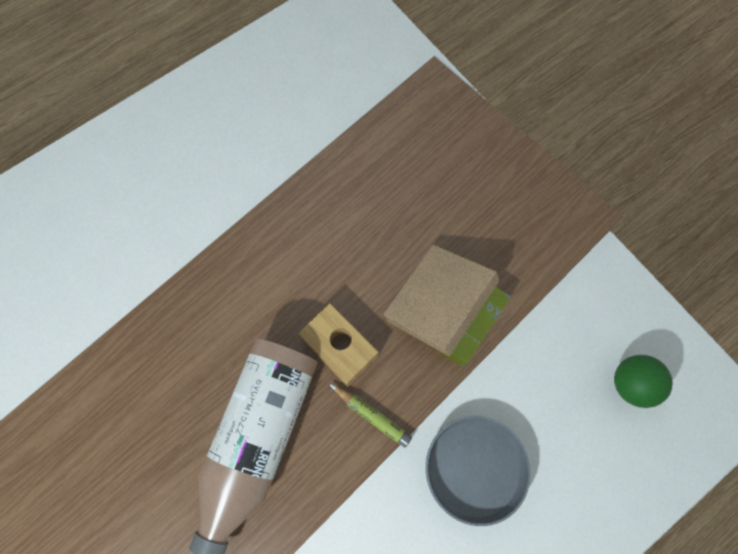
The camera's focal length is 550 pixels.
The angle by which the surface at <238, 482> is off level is 17 deg.
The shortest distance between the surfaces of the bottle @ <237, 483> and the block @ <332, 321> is 0.005 m.
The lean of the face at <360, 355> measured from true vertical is 90 deg.
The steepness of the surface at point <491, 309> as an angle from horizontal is 0 deg.
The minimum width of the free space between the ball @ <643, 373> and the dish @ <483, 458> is 0.106 m.
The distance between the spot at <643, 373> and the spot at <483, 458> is 0.165 m.
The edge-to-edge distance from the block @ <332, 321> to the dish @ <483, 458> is 0.091 m.
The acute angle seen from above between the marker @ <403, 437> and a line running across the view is 36 deg.
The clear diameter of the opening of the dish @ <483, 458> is 0.091 m.
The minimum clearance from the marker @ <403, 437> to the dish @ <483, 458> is 0.018 m.
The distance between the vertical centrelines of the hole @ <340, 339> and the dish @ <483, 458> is 0.173 m.
